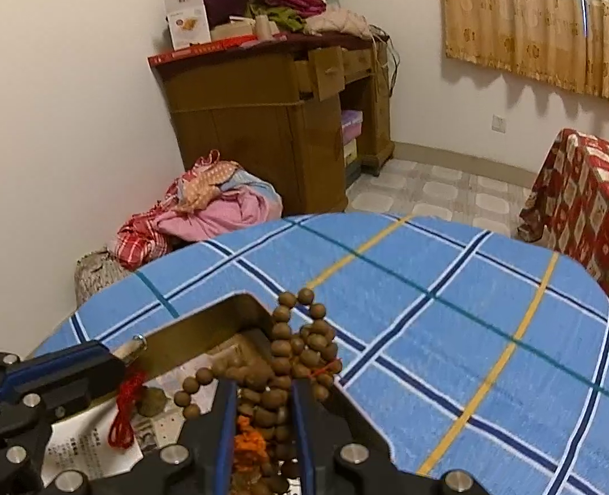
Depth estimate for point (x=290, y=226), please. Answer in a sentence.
The camera is 362 mm from point (x=290, y=226).
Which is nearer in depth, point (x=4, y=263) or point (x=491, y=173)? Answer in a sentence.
Pretty sure it's point (x=4, y=263).
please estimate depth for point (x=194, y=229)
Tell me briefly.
Maybe 1090 mm.
